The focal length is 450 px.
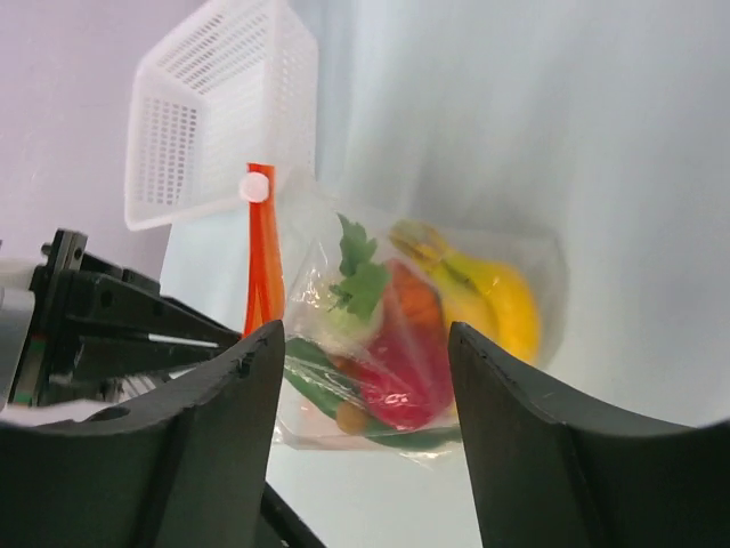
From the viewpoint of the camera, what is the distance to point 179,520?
0.070 meters

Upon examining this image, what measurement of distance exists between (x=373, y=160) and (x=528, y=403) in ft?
1.440

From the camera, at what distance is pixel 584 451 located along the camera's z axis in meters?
0.055

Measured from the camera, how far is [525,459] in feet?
0.252

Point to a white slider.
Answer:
[256,185]

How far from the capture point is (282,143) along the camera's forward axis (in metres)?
0.483

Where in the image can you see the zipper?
(262, 268)

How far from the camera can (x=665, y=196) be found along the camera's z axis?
30.6 cm

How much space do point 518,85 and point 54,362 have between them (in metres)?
0.394

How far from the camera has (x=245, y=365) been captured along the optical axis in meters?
0.101

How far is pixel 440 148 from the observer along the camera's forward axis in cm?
43.3

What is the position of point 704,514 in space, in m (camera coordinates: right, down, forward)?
(0.031, 0.022, 0.040)

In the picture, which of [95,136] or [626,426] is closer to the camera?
[626,426]

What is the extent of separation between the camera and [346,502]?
18.69 inches

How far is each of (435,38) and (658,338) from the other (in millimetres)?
351

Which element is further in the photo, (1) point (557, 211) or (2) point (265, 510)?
(2) point (265, 510)

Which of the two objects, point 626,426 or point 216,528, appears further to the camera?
point 216,528

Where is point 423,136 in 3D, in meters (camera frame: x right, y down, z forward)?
(0.055, -0.146, 0.448)

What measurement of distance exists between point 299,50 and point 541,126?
1.016ft
